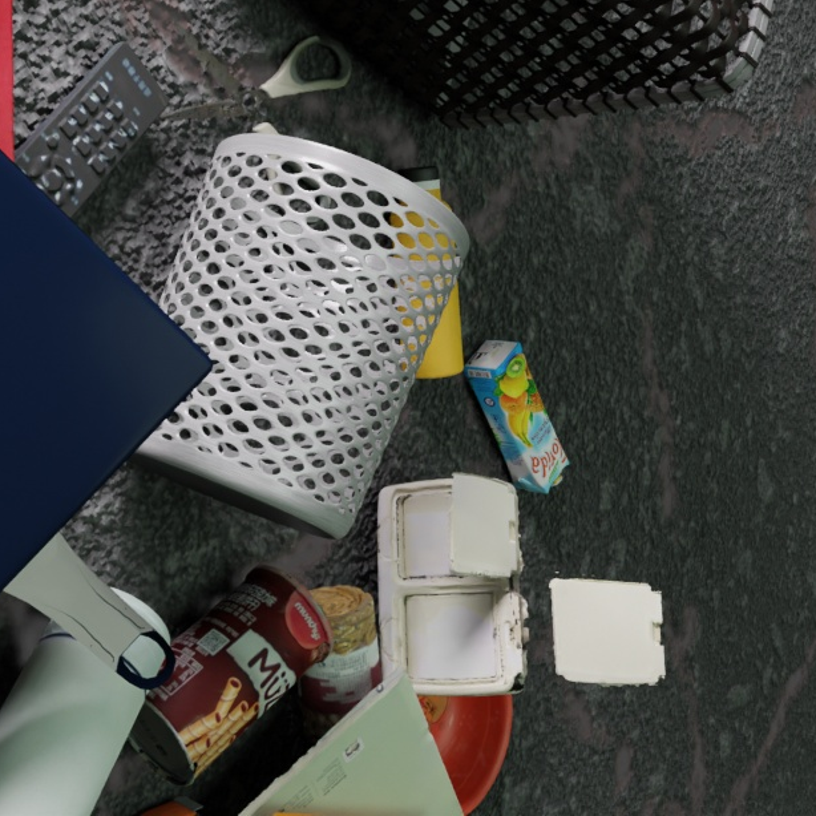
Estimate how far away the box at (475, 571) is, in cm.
77.3
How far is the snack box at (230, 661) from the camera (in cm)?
72.5
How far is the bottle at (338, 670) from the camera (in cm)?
80.3
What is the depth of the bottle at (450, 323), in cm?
84.8
